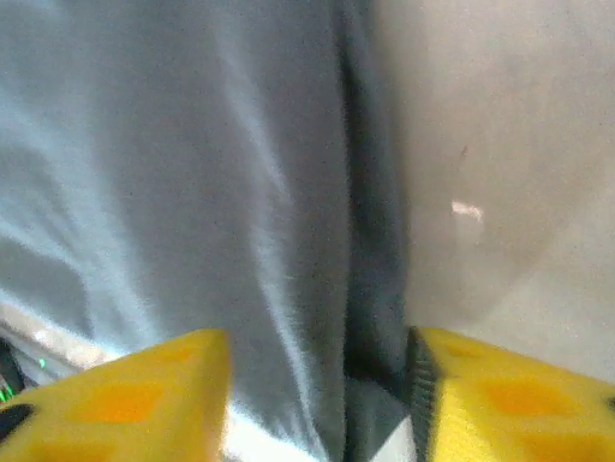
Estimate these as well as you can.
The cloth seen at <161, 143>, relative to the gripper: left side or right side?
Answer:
My answer: left.
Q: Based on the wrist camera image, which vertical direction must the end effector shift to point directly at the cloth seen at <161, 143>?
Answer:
Go up to aim at the cloth seen at <161, 143>.
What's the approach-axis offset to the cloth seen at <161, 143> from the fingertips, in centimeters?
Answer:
Around 6.0 cm forward.
